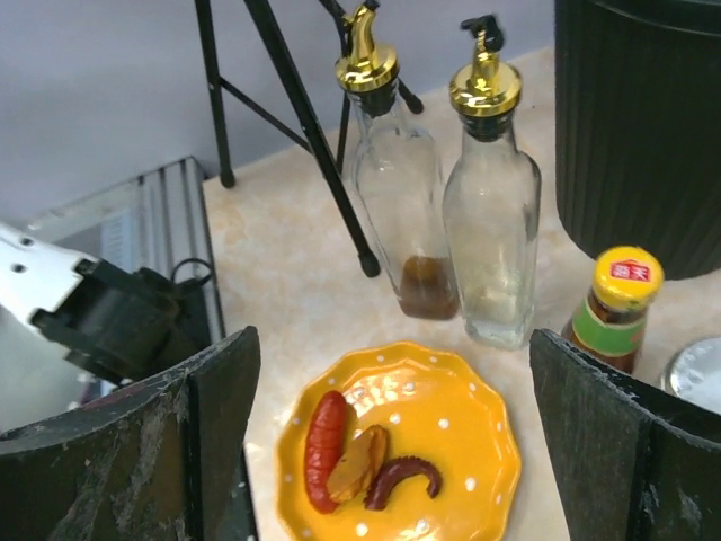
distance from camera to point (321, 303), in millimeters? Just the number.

503

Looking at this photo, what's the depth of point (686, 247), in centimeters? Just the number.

36.6

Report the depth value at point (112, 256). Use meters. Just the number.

0.618

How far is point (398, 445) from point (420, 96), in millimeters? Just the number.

443

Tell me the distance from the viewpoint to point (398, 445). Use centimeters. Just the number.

39.7

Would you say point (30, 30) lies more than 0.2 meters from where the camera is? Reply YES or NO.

YES

